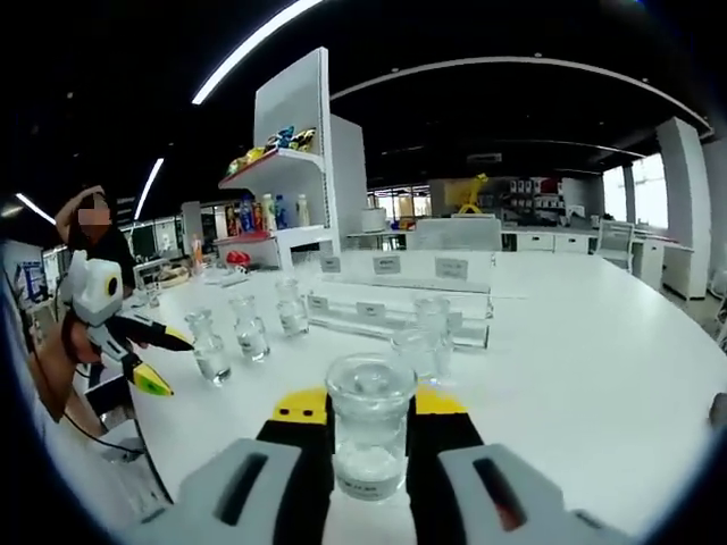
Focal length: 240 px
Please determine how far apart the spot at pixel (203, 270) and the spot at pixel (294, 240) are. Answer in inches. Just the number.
23.4
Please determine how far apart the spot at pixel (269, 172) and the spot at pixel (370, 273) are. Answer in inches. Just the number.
41.2
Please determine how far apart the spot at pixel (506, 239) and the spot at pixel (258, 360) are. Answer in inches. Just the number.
95.8
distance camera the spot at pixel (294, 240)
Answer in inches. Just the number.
40.5
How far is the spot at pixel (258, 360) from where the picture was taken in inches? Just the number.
11.8
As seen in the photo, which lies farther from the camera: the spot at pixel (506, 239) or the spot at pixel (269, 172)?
spot at pixel (506, 239)
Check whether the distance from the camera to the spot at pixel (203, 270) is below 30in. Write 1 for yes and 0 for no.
0
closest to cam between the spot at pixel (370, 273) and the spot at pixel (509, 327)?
spot at pixel (509, 327)
